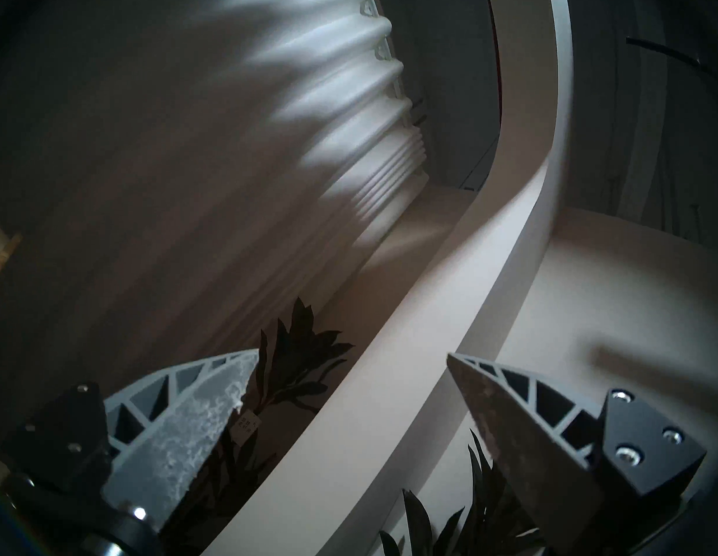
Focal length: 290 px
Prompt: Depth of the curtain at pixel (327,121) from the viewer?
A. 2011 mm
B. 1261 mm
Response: B

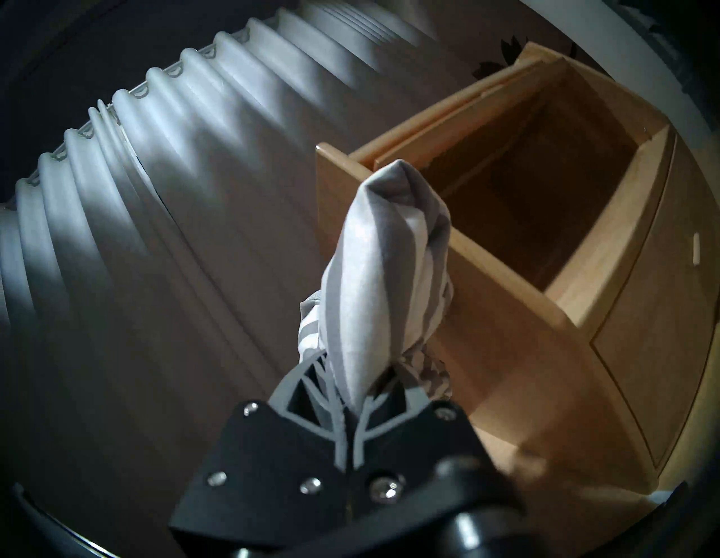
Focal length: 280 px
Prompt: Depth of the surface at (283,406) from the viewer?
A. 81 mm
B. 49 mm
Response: A

